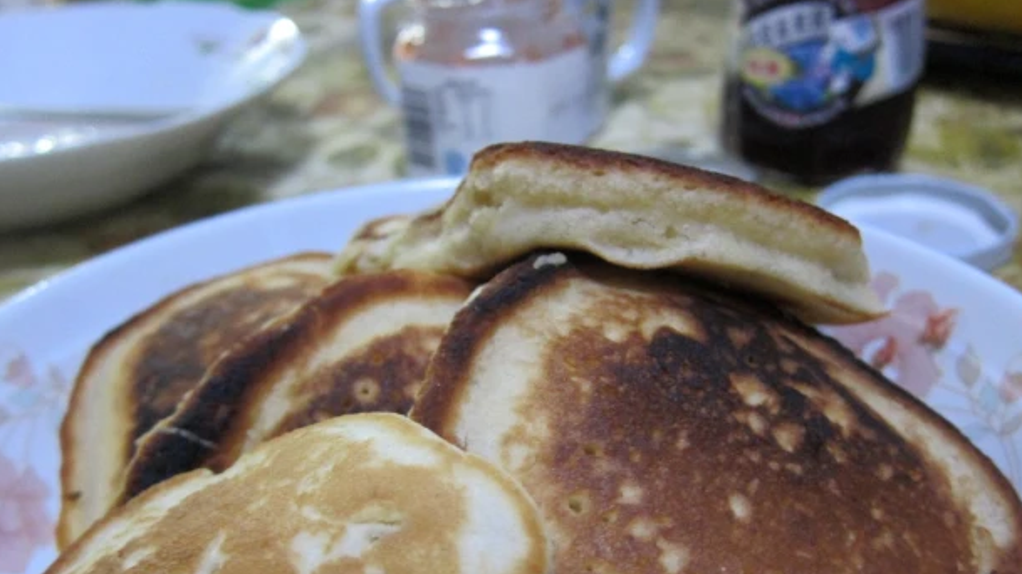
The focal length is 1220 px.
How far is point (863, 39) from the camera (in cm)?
33.7
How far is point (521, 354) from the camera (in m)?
0.214
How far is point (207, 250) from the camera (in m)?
0.300
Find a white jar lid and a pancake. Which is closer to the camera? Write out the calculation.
White jar lid: at (930, 213), depth ≈ 34.8 cm
Pancake: at (754, 573), depth ≈ 19.7 cm
Compare the depths: 19.7 < 34.8
Closer: pancake
